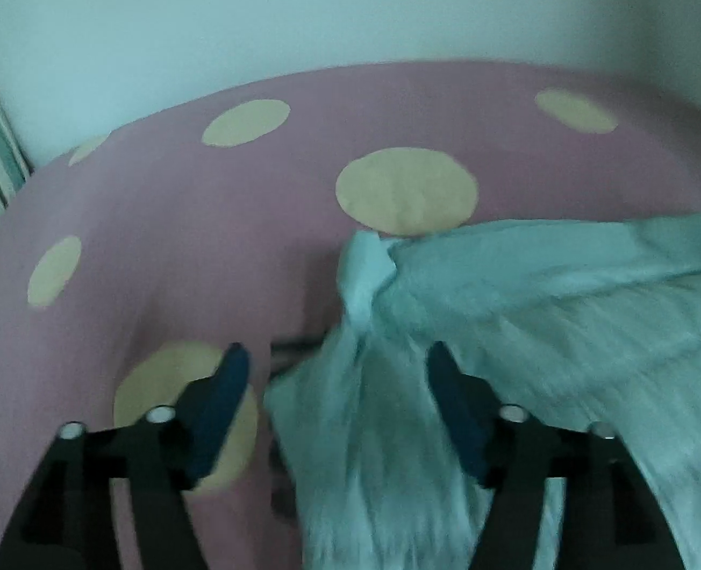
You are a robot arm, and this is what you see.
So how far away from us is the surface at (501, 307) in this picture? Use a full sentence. The estimated depth of the surface at (501, 307) from the camera is 16.0 centimetres.
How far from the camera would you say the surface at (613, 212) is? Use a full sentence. In this image, the depth of the surface at (613, 212) is roughly 20.3 centimetres.
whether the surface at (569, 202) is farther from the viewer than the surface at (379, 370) yep
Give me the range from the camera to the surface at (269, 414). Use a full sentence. The surface at (269, 414) appears at a camera distance of 16.0 centimetres.
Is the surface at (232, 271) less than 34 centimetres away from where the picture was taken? yep
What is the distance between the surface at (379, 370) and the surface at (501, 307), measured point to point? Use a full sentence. The surface at (379, 370) and the surface at (501, 307) sit about 7.1 centimetres from each other.
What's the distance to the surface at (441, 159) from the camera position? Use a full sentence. The surface at (441, 159) is at a depth of 25.4 centimetres.
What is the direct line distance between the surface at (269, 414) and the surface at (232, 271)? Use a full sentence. The actual distance between the surface at (269, 414) and the surface at (232, 271) is close to 10.4 centimetres.
